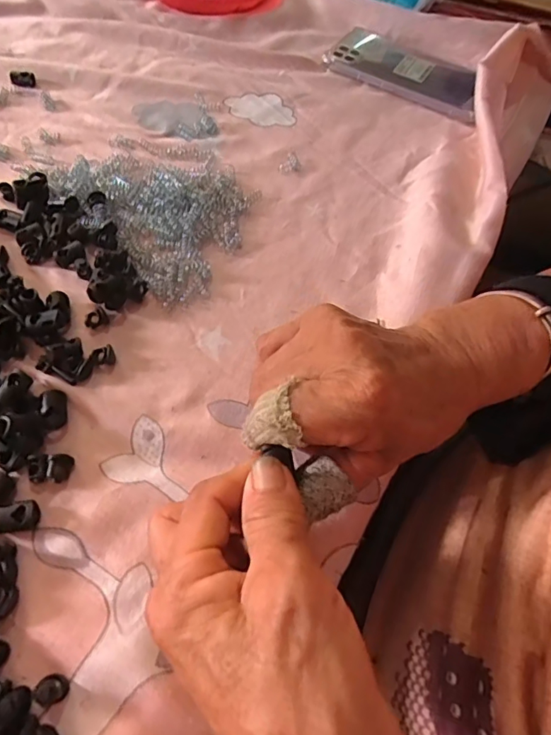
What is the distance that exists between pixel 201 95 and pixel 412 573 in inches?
15.87

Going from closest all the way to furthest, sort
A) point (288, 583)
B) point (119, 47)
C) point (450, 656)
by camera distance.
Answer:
point (288, 583)
point (450, 656)
point (119, 47)

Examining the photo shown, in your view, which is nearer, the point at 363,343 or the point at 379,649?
the point at 363,343

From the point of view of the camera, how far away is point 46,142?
36.9cm

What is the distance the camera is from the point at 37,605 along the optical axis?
0.735 feet

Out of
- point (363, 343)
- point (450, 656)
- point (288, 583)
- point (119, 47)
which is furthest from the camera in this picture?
point (119, 47)

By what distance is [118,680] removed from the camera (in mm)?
214

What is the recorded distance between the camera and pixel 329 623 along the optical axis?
0.504 feet

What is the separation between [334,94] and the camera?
43.8 cm

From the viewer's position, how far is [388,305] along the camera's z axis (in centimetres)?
31.2

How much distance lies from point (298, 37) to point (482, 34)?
7.32 inches

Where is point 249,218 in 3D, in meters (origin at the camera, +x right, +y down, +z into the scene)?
(-0.019, -0.111, 0.348)

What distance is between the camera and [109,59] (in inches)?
17.02

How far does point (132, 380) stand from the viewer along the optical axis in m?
0.280

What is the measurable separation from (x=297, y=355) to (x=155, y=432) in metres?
0.093

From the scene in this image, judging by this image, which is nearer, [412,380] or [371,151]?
[412,380]

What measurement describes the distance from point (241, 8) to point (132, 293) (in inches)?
15.68

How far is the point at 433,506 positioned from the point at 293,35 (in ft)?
1.555

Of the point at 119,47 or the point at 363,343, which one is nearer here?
the point at 363,343

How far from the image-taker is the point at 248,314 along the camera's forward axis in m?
0.309

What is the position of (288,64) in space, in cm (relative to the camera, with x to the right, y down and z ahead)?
(1.3, -29.8, 45.1)

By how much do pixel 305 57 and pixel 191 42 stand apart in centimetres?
11.5

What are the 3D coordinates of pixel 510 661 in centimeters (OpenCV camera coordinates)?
(9.2, 11.4, 20.7)
